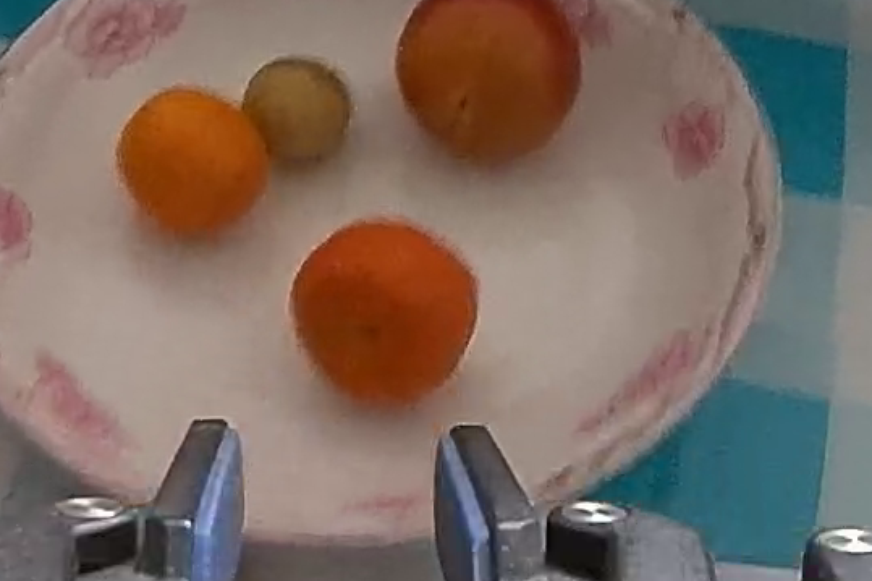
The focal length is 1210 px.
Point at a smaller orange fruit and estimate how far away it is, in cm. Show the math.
Location: (196, 164)
Edge pixels: (146, 102), (238, 217)
Span in pixels = √((238 - 146)² + (217 - 102)²) = 147 px
Physical span ≈ 3.3 cm
Depth = focal length × physical span / span in pixels = 1210 × 3.3 / 147 = 27.2 cm
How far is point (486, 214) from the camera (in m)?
0.275
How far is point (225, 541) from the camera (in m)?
0.115
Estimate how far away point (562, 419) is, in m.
0.231
